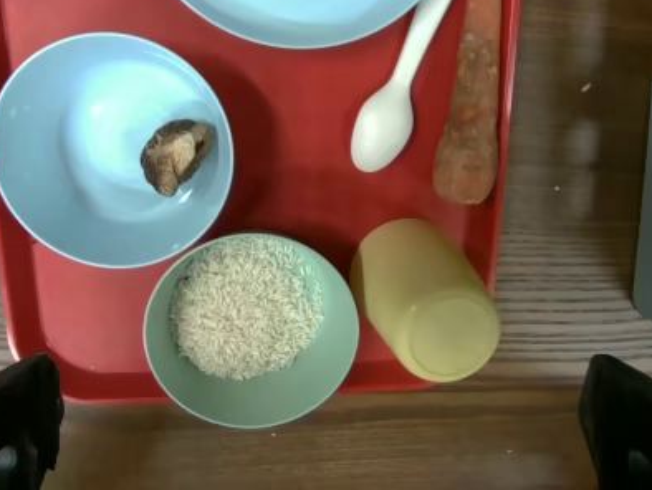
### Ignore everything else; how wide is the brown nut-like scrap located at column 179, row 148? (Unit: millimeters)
29 mm

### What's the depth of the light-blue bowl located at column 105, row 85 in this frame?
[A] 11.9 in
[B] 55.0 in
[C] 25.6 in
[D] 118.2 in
A

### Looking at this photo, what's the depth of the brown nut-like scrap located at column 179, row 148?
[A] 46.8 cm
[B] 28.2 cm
B

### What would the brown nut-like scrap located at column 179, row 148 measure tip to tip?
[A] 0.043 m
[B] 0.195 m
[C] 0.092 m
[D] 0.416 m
A

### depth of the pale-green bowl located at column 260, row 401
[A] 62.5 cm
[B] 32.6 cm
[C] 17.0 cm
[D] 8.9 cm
B

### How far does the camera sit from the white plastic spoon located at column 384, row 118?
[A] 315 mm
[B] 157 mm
A

